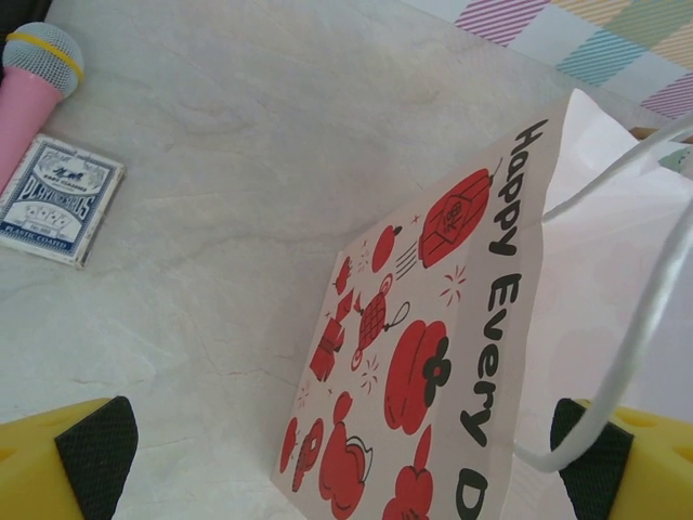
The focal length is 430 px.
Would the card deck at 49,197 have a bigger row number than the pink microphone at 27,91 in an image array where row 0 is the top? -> Yes
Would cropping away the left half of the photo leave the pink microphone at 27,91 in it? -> No
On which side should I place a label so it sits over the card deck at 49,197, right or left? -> Left
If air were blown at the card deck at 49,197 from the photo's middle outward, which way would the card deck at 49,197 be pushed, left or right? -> Left
